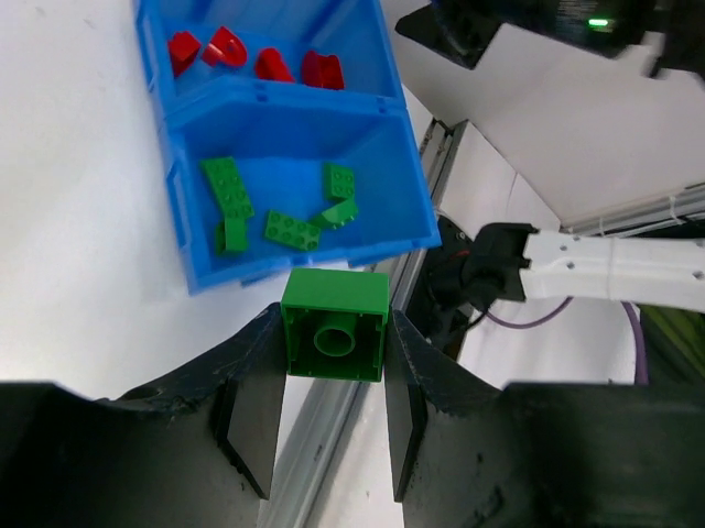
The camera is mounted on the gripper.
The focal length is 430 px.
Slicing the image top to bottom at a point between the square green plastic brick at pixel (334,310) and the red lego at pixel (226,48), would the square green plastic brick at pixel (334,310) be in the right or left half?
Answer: Right
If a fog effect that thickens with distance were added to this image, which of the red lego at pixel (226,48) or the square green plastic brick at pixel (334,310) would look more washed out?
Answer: The red lego
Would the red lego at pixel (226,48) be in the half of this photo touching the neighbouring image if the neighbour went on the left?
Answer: Yes
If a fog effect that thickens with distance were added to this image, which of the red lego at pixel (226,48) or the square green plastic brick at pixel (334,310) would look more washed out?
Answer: The red lego
